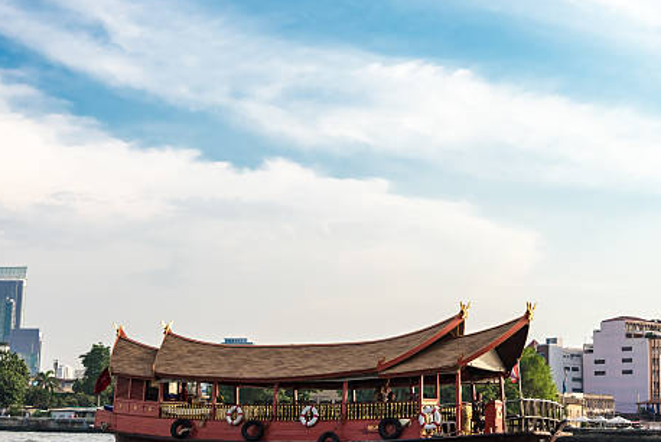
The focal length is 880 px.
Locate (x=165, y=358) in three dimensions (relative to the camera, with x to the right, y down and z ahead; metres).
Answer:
(-6.03, 5.05, 32.47)

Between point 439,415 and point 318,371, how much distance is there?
4530 mm

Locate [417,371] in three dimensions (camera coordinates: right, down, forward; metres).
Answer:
(2.60, 4.50, 26.27)

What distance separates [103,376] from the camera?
36.3 meters

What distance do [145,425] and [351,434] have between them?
8907 mm

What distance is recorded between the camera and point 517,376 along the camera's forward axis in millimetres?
28881

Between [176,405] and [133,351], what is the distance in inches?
129

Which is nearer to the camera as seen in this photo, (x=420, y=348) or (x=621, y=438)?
(x=420, y=348)

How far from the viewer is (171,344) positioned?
33437 millimetres

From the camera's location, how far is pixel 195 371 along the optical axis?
1228 inches

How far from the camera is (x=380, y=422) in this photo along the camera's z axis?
26.9 m

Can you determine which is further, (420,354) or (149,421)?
(149,421)

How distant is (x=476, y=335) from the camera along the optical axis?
2698 cm

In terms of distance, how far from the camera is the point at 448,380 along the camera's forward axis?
29236mm

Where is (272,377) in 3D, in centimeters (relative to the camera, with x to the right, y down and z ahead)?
(-194, 523, 2950)

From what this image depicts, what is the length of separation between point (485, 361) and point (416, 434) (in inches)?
131

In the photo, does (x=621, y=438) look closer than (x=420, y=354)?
No

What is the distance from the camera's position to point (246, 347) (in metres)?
32.3

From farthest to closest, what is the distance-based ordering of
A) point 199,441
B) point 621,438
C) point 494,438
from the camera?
point 621,438
point 199,441
point 494,438

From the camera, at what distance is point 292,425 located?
29008 millimetres

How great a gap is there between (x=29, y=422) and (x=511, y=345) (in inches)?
2353

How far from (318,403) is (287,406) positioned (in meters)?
1.18

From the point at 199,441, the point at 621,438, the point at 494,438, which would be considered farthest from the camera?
the point at 621,438
